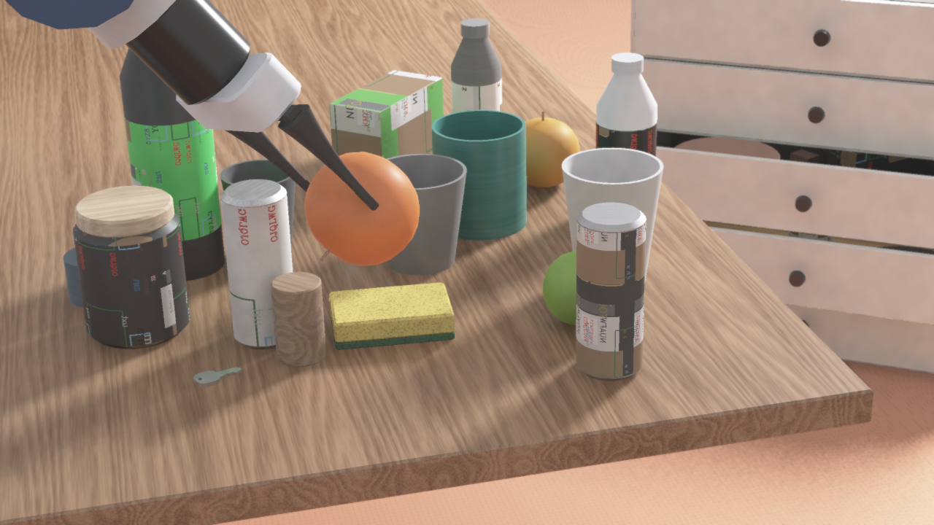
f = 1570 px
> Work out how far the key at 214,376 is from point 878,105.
approximately 1.56 metres
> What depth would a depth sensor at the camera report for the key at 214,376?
approximately 1.26 metres
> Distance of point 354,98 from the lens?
approximately 1.65 metres
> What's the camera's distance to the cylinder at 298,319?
approximately 1.26 metres
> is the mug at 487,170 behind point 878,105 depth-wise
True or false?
false
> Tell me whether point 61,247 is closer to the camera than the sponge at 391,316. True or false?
false
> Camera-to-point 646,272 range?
approximately 1.43 metres
